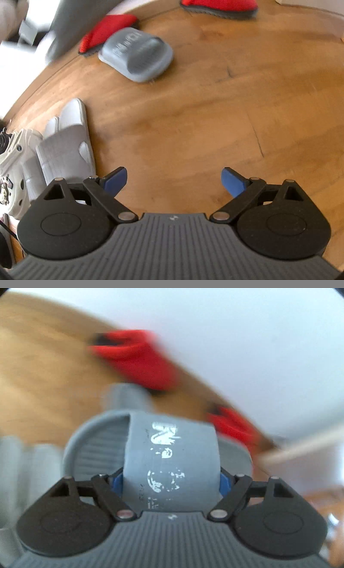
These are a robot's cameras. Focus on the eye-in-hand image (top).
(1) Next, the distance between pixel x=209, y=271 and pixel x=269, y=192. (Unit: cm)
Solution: Roughly 6.6 centimeters in a straight line.
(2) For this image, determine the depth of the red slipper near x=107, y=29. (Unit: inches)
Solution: The depth is 12.1 inches.
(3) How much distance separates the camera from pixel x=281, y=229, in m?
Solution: Pixel x=281, y=229 sits about 0.046 meters away.
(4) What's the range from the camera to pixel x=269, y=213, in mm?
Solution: 57 millimeters, roughly.
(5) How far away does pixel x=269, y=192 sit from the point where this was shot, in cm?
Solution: Maybe 8.1 centimeters.
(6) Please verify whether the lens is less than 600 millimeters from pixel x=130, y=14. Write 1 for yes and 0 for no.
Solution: 1
